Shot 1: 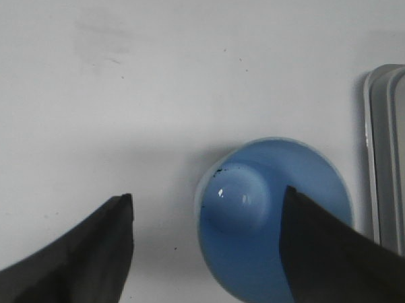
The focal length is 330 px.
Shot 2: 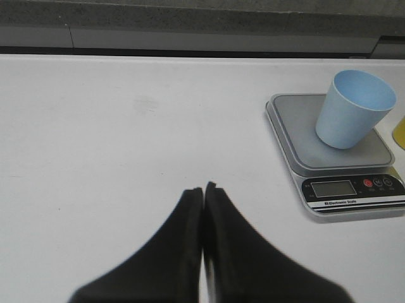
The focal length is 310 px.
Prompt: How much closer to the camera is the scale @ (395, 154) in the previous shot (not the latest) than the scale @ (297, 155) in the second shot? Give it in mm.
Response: 184 mm.

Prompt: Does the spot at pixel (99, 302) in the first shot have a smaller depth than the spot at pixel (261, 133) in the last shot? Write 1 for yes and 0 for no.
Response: 1

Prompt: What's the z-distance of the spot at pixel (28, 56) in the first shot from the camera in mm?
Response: 217 mm.

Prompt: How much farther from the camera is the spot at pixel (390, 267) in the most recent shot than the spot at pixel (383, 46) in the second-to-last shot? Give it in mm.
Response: 91 mm.

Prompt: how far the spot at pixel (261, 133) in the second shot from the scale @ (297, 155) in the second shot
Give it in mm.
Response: 85 mm.

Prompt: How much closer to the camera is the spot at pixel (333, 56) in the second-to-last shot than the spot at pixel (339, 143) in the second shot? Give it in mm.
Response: 151 mm.

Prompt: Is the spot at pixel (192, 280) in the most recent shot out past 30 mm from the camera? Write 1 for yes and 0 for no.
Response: 1

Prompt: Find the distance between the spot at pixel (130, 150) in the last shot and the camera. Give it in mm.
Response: 422 mm.

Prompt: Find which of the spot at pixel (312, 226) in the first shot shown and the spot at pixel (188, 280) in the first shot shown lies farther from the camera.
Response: The spot at pixel (188, 280) in the first shot shown.

